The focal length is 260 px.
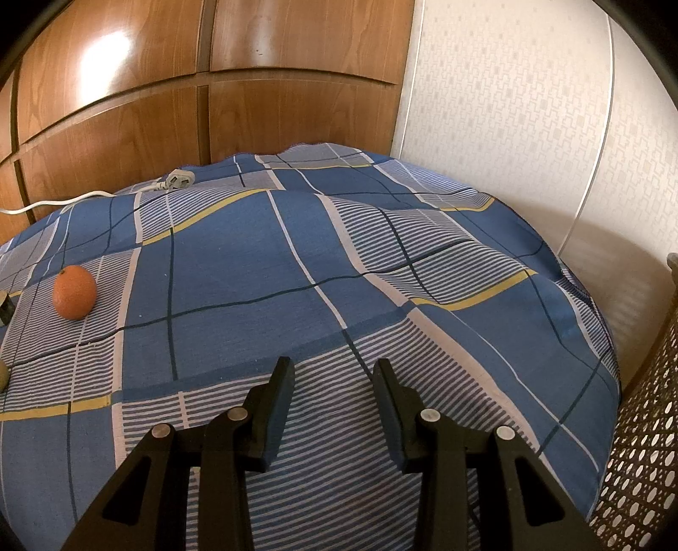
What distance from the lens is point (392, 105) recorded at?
442 millimetres

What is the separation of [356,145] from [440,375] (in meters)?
0.51

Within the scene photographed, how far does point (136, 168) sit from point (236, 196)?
0.953 ft

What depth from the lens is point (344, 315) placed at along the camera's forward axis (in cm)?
15.4

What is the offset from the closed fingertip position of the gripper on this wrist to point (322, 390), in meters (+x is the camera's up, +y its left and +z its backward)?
(-0.009, 0.007, 0.012)

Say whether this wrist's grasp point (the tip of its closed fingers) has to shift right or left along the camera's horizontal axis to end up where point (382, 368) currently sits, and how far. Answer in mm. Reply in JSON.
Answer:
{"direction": "right", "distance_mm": 19}

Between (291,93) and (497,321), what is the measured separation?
0.46m

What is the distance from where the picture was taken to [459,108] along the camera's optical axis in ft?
1.09

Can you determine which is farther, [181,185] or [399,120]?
[399,120]

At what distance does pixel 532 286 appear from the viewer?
0.17 m

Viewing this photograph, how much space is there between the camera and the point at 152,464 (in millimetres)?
47

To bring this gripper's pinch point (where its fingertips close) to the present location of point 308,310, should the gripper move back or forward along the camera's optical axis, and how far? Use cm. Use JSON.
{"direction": "forward", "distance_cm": 2.6}

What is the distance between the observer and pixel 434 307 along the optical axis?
0.15 metres

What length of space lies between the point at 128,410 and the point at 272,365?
8.2 cm

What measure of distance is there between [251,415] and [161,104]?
17.87 inches

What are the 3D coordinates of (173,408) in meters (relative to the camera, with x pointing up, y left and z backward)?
(-0.053, 0.076, -0.097)

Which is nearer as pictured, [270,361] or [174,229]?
[270,361]

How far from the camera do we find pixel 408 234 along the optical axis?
193 millimetres

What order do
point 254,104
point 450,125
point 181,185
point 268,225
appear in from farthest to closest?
point 450,125
point 254,104
point 181,185
point 268,225

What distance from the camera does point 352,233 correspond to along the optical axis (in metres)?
0.20

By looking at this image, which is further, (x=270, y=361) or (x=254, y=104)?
(x=254, y=104)

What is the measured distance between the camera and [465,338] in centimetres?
12.8

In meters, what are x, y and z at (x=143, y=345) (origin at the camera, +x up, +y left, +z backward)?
(-0.029, 0.110, -0.119)

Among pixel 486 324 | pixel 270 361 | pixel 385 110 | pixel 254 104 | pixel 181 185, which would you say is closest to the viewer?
pixel 270 361

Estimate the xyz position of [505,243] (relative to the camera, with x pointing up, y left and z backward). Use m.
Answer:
(0.063, -0.210, -0.265)

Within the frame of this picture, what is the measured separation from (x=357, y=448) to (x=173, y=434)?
73 millimetres

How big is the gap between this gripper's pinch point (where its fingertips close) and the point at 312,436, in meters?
0.04
